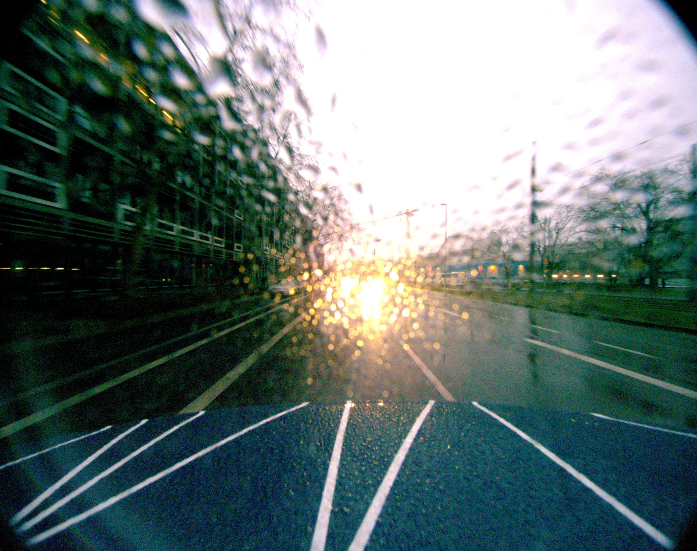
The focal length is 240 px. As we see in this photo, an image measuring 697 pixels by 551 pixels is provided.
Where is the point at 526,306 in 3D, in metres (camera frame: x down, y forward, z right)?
(1.54, 13.21, 9.56)

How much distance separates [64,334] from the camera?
21.8 ft

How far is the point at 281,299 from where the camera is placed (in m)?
18.4

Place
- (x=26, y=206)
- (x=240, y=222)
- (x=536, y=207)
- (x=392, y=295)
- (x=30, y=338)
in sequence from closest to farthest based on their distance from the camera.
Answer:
(x=30, y=338), (x=26, y=206), (x=536, y=207), (x=392, y=295), (x=240, y=222)

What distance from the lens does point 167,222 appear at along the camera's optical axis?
1983cm

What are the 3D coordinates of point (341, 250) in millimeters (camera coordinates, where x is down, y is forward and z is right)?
(-4546, 39629, -1323)

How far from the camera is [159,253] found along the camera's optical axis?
19472 mm

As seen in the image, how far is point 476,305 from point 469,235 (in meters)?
5.81

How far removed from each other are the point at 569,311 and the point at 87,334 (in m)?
17.8

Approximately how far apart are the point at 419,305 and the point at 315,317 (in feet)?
23.6

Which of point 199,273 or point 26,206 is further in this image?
point 199,273

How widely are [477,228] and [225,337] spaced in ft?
65.9

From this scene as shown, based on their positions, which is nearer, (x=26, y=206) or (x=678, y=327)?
(x=678, y=327)

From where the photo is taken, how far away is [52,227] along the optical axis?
10.9 m

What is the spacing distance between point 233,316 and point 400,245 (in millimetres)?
38524

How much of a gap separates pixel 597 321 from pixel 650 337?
5.82 ft

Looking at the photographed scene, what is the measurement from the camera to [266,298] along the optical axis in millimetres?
18739

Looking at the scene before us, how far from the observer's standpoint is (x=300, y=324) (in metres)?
8.97

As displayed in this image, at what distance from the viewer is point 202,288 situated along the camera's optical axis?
79.4 ft

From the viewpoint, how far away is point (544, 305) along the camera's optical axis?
1406cm

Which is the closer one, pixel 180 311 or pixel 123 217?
pixel 180 311

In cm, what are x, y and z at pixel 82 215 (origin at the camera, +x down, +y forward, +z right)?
(-338, 1313, -1433)

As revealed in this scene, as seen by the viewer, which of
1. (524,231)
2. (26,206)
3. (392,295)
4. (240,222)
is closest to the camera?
(26,206)
